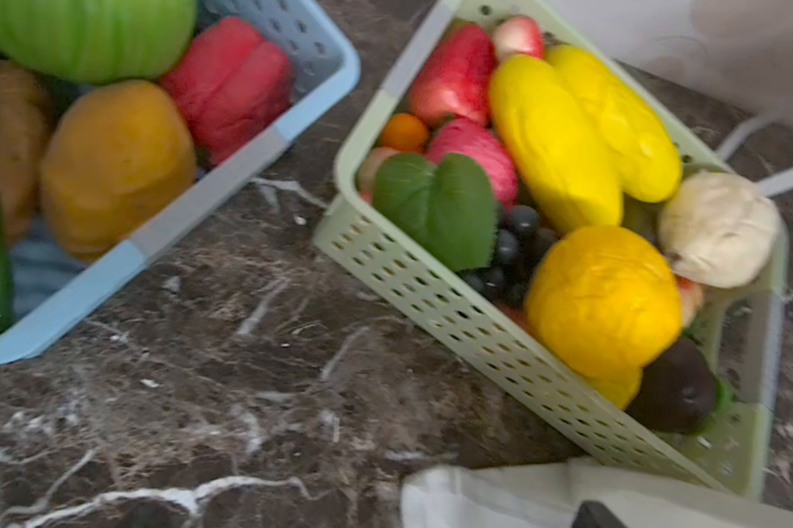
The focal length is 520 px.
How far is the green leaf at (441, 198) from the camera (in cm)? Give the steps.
Actual size ~ 7.1 cm
Opposite edges: (391, 157), (494, 241)
Size in pixels = sqrt((494 - 391)**2 + (241 - 157)**2) = 133 px
Depth = focal length * actual size / size in pixels = 520 * 7.1 / 133 = 27.8 cm
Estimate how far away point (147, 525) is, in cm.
8.4
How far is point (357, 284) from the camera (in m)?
0.326
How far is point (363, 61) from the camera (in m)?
0.382
